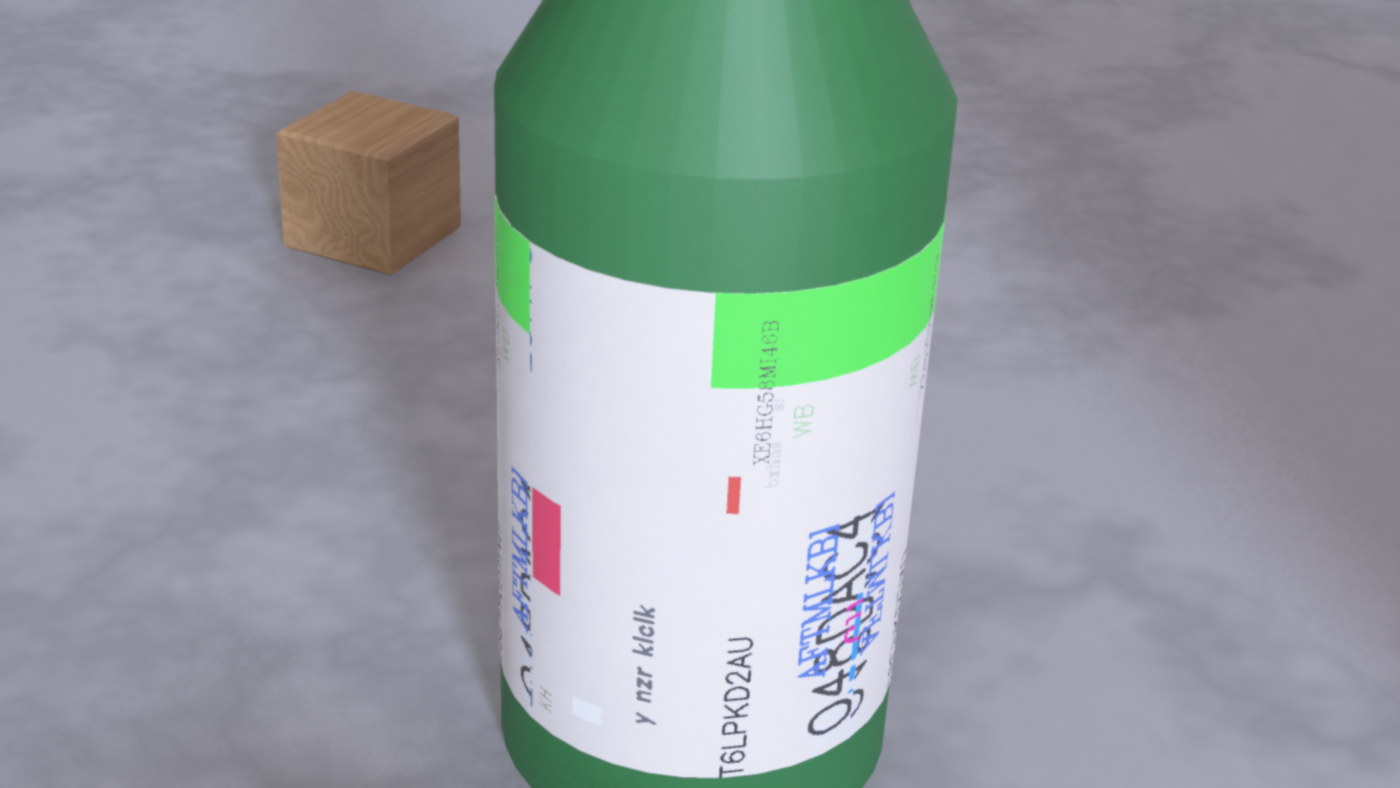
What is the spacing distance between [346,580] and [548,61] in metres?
0.14

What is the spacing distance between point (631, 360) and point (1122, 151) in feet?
1.08

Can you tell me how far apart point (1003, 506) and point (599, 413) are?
0.15m

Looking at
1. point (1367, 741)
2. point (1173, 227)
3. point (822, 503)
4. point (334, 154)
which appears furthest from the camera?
point (1173, 227)

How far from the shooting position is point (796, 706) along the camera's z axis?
29.2 cm

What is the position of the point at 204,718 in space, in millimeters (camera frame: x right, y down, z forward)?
(-83, 55, 324)

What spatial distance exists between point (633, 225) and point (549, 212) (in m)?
0.01

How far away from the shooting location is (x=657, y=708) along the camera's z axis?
0.29m

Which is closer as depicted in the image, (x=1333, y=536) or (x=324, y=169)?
(x=1333, y=536)

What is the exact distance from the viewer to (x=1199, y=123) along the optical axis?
578 millimetres

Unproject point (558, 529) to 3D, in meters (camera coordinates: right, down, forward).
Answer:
(-0.021, 0.020, 0.281)

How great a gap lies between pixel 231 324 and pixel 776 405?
0.22 meters

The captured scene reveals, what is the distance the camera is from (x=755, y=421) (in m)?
0.26

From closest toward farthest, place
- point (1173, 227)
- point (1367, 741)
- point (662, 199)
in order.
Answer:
1. point (662, 199)
2. point (1367, 741)
3. point (1173, 227)

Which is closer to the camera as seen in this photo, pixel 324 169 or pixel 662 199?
pixel 662 199

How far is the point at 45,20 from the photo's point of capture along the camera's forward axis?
611 mm

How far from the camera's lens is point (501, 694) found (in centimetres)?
32.2

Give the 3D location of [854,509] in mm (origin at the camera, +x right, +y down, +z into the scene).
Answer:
(22, 17, 279)

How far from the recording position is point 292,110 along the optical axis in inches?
21.89

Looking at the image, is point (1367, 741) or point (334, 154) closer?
point (1367, 741)

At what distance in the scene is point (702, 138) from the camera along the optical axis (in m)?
0.24

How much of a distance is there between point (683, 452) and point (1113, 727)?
111 millimetres

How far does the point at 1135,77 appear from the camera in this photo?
0.61m
